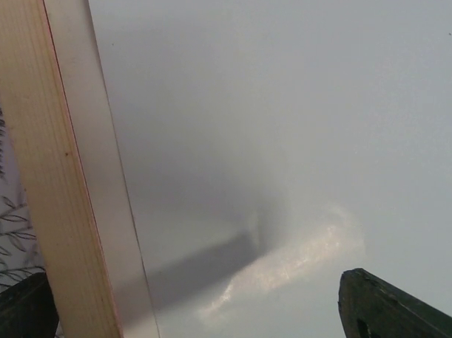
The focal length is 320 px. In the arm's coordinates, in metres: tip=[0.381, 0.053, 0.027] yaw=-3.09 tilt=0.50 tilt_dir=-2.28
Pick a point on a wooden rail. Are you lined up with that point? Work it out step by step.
Wooden rail: pixel (47, 166)
Spot straight below the gripper: (180, 267)
Gap right in the image: about -0.039 m
Gap up in the image: about 0.038 m
Image right, in the arm's axes = (cos(yaw), sin(yaw)) = (cos(-3.09), sin(-3.09)) = (-0.999, -0.052)
Image up, in the arm's axes = (-sin(yaw), cos(yaw)) = (0.052, -0.999)
Move = gap right * image right + gap up * image up = -0.039 * (-0.999, -0.052) + 0.038 * (0.052, -0.999) = (0.041, -0.036) m
New position = tip + move = (0.381, 0.053) + (0.041, -0.036) = (0.422, 0.017) m
Length of the move = sqrt(0.041^2 + (-0.036)^2) = 0.055 m
Lined up (within 0.02 m)? 0.055 >= 0.02, so no
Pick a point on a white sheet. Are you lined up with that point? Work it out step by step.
White sheet: pixel (321, 108)
Spot straight below the gripper: (180, 267)
Gap right in the image: about 0.059 m
Gap up in the image: about 0.056 m
Image right, in the arm's axes = (cos(yaw), sin(yaw)) = (cos(-3.09), sin(-3.09)) = (-0.999, -0.052)
Image up, in the arm's axes = (-sin(yaw), cos(yaw)) = (0.052, -0.999)
Move = gap right * image right + gap up * image up = 0.059 * (-0.999, -0.052) + 0.056 * (0.052, -0.999) = (-0.056, -0.059) m
New position = tip + move = (0.381, 0.053) + (-0.056, -0.059) = (0.325, -0.006) m
Length of the move = sqrt((-0.056)^2 + (-0.059)^2) = 0.081 m
Lined up (within 0.02 m)? 0.081 >= 0.02, so no
